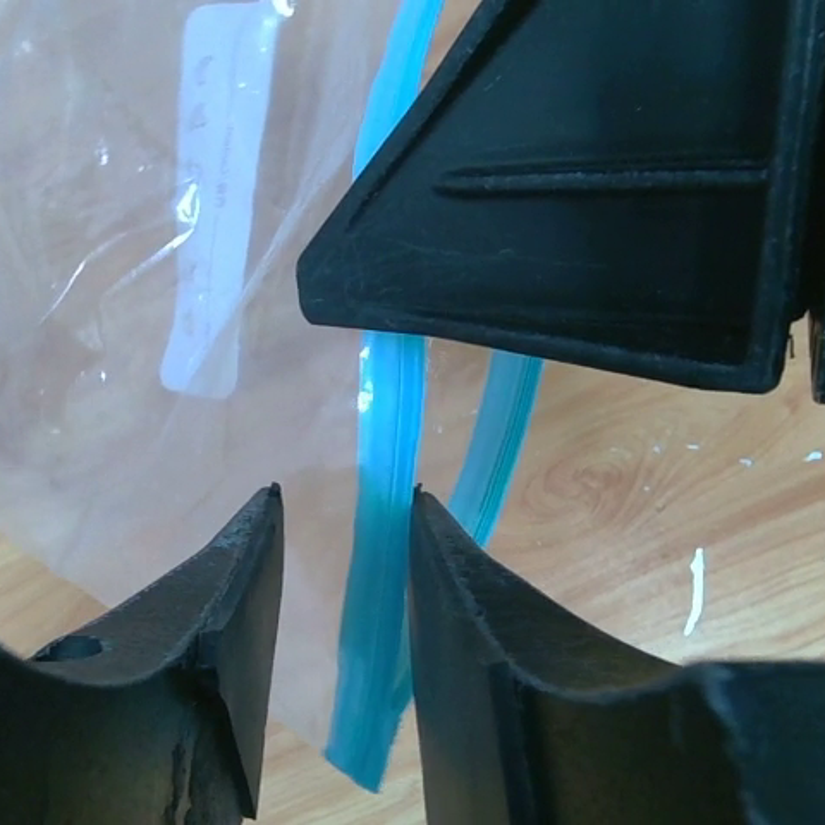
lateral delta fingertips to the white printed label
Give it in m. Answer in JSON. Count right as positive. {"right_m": -0.054}
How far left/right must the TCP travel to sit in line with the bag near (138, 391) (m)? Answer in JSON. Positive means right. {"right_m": -0.089}
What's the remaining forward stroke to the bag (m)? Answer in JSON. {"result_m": 0.125}
